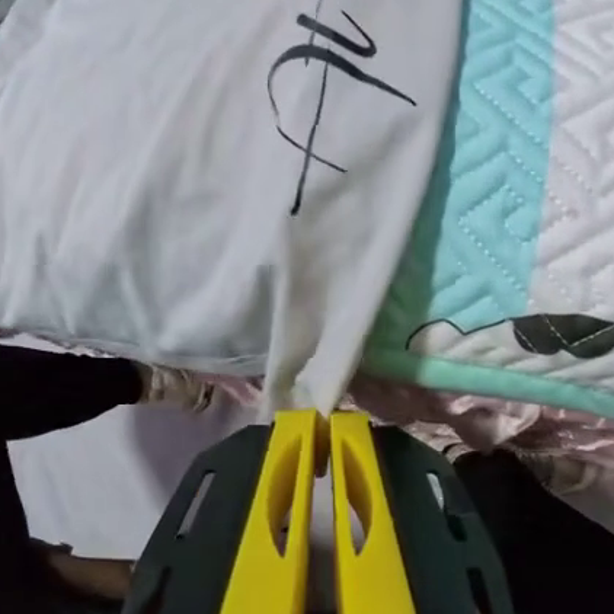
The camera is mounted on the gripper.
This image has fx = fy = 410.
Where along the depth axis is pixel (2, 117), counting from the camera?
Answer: 27.4 cm
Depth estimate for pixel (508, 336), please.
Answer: 13.2 cm
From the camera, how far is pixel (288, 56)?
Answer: 16.4 cm
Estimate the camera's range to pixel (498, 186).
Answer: 12.8 cm
